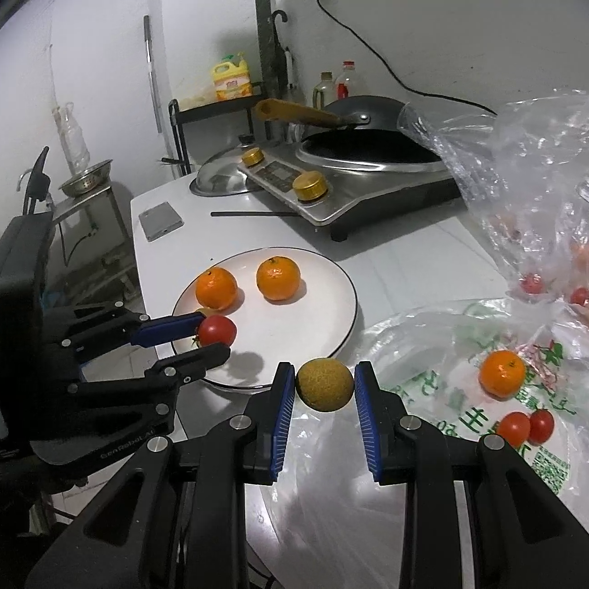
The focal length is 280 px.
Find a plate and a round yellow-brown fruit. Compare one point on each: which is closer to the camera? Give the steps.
Plate: at (328, 317), depth: about 25.9 cm
Round yellow-brown fruit: at (325, 384), depth: about 11.3 cm
Compare the depths: 11.3 < 25.9
Closer: round yellow-brown fruit
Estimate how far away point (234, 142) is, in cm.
108.6
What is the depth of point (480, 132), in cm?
35.7
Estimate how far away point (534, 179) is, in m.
0.226
